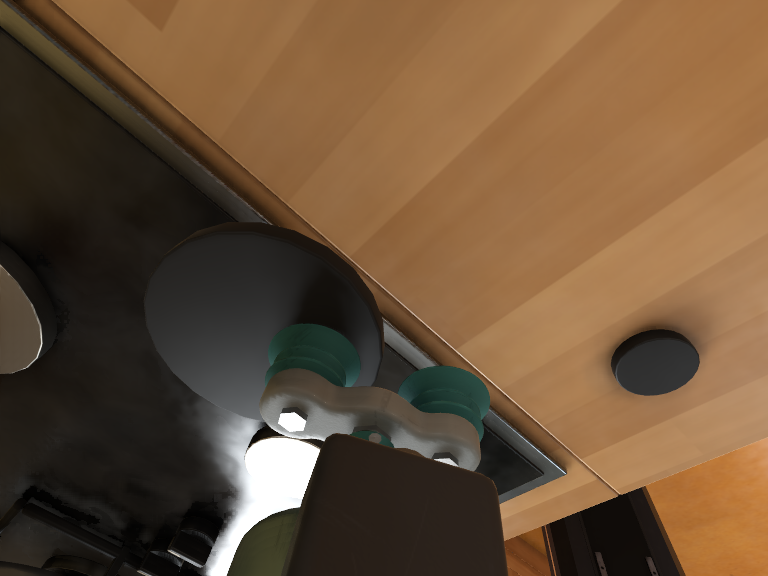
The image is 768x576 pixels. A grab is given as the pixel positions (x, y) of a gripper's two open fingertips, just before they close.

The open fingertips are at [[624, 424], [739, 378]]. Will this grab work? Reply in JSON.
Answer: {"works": false, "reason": "misses"}

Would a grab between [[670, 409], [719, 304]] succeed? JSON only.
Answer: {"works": false, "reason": "slips"}

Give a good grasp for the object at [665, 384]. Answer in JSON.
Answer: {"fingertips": [[594, 383], [715, 333]]}

